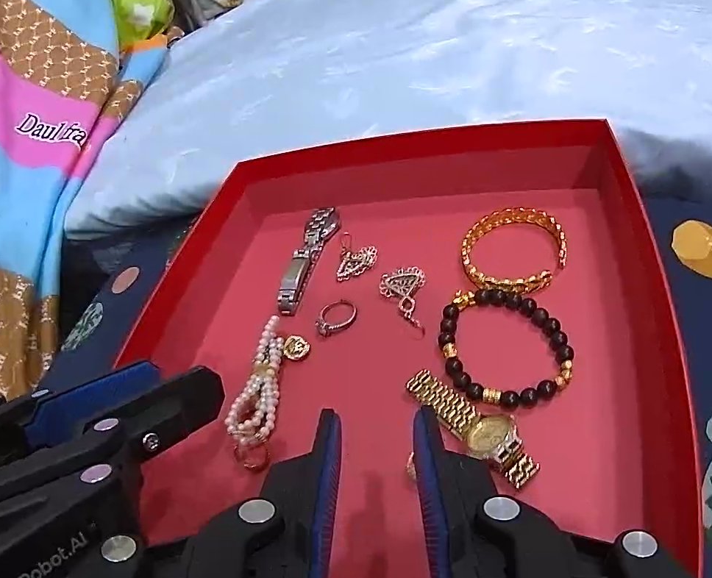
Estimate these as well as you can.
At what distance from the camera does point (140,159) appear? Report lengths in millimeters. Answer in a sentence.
From the lens, point (140,159) is about 401mm away.
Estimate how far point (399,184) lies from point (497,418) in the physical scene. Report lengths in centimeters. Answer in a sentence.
A string stretched from point (497,418) to point (399,184) would measure 16.6cm.
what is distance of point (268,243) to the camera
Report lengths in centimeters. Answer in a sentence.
In camera coordinates, point (268,243) has a depth of 30.4cm.
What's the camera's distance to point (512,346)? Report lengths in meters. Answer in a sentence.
Looking through the camera, point (512,346) is about 0.197m away.
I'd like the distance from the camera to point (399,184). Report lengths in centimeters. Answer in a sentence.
Relative to the camera, point (399,184) sits at a depth of 28.2cm.
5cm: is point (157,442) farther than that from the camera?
yes
